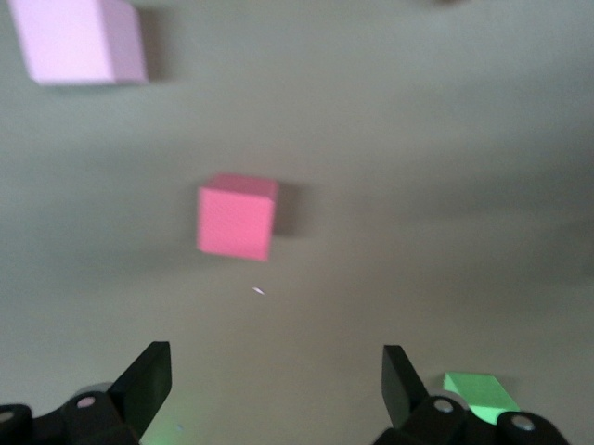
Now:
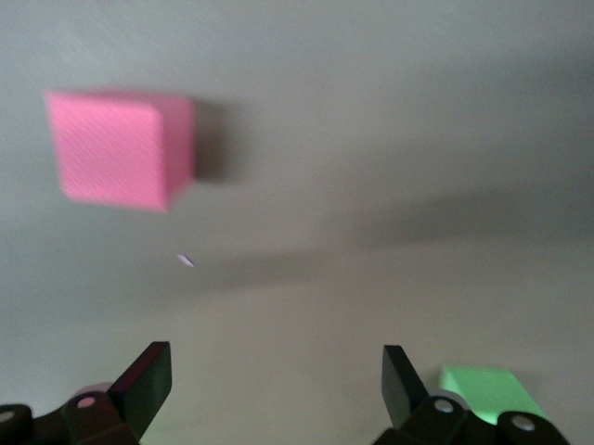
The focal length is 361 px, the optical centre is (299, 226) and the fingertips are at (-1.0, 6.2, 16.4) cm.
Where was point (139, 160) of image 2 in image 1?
[255, 231]
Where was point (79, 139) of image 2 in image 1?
[217, 216]
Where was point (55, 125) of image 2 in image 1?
[202, 207]
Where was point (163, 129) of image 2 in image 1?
[271, 210]
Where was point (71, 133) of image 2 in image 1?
[213, 212]
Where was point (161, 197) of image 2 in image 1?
[263, 254]
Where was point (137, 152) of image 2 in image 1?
[255, 226]
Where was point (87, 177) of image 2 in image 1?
[218, 239]
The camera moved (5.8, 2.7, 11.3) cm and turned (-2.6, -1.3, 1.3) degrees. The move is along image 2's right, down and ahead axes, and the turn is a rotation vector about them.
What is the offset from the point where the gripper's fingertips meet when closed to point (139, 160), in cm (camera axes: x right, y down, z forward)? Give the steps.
Match in image 1: (255, 231)
Lens distortion: small
Without the rotation = (255, 231) rotated by (2.6, 1.3, -1.3) degrees = (263, 216)
Shift in x = 263 − 139 = 124 px
Pixels from centre = 263 − 299 = -36 px
Depth = (focal length × move right − pixels from centre × move ahead) / shift = (361 × 5.8 − (-36) × 11.3) / 124 = (2093.8 − (-406.8)) / 124 = 2500.6 / 124 = 20.2 cm
Right of the camera = (x − centre x) × depth / focal length = (139 − 299) × 20.2 / 361 = -9.0 cm
Down from the camera = (y − centre y) × depth / focal length = (160 − 226) × 20.2 / 361 = -3.7 cm
From the fingertips = (right, down, depth) − fingertips = (-9.0, -3.7, 20.2) − (-1.0, 6.2, 16.4) = (-8.0, -9.9, 3.8) cm
Is that point where the fingertips would close? no
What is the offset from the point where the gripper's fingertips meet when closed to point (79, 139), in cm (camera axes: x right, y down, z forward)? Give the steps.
Match in image 1: (217, 216)
Lens distortion: small
Without the rotation = (217, 216) rotated by (2.6, 1.3, -1.3) degrees = (225, 201)
Shift in x = 225 − 79 = 146 px
Pixels from centre = 225 − 299 = -74 px
Depth = (focal length × move right − pixels from centre × move ahead) / shift = (361 × 5.8 − (-74) × 11.3) / 146 = (2093.8 − (-836.2)) / 146 = 2930 / 146 = 20.1 cm
Right of the camera ≈ -12.4 cm
Down from the camera ≈ -4.9 cm
From the fingertips = (right, down, depth) − fingertips = (-12.4, -4.9, 20.1) − (-1.0, 6.2, 16.4) = (-11.4, -11.1, 3.7) cm
Is that point where the fingertips would close? no
